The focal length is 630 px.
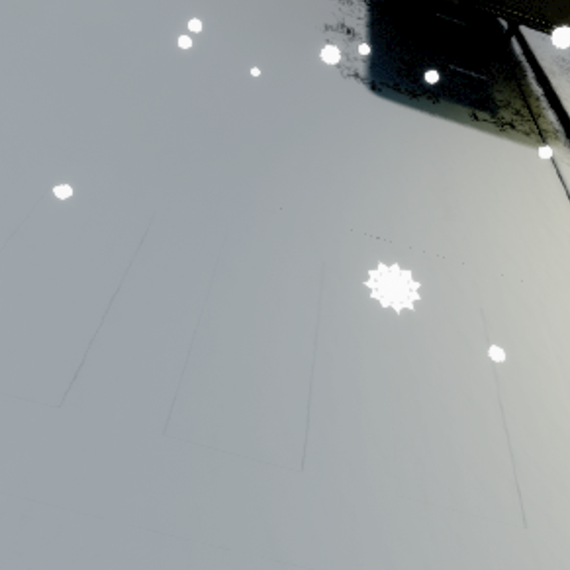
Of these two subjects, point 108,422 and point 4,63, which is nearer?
point 108,422

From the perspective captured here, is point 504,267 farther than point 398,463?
Yes

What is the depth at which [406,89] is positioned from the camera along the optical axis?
8249 millimetres

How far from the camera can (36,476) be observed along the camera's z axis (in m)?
3.36

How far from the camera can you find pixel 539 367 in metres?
4.98

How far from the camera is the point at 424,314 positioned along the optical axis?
505cm

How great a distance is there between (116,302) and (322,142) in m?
3.21

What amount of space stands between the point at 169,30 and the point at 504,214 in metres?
4.58

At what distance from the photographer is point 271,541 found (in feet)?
11.4

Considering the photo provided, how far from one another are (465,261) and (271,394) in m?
2.53

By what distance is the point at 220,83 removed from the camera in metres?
6.88

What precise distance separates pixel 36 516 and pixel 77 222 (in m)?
2.18

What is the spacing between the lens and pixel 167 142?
576 cm

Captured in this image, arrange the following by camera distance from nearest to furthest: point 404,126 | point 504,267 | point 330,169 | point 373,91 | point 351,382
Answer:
point 351,382 < point 504,267 < point 330,169 < point 404,126 < point 373,91

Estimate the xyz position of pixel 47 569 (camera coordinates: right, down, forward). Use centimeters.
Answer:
(-107, 126, 309)

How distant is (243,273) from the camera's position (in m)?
4.80

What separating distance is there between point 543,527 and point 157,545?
7.53 feet

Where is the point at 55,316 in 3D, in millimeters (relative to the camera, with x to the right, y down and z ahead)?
(-1440, 170, 4068)

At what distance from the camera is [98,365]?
154 inches

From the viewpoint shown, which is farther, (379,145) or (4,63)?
(379,145)

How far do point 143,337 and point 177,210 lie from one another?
1.36 meters

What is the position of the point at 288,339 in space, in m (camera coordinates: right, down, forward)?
(0.03, 0.35, 4.46)

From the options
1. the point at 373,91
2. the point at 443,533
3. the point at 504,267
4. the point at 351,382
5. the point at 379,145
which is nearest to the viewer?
the point at 443,533
